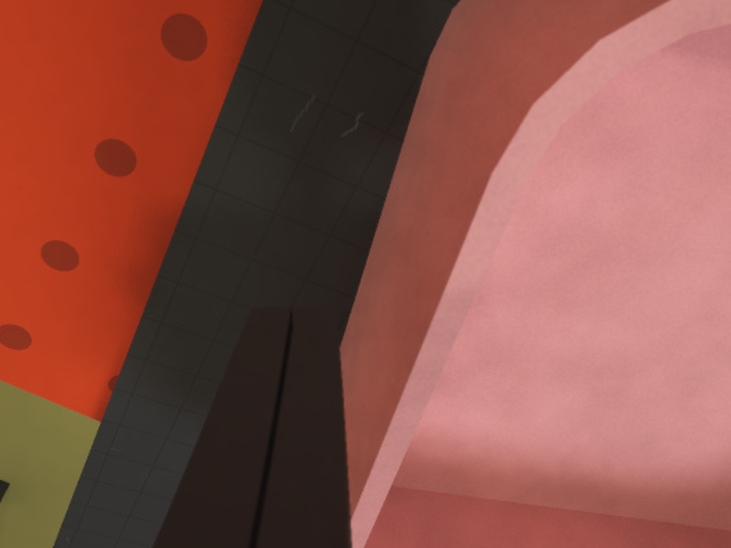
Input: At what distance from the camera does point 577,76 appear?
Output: around 8.6cm
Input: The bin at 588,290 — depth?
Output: around 18.8cm
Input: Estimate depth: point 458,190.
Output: around 10.8cm
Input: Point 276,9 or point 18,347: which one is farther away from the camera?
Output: point 18,347
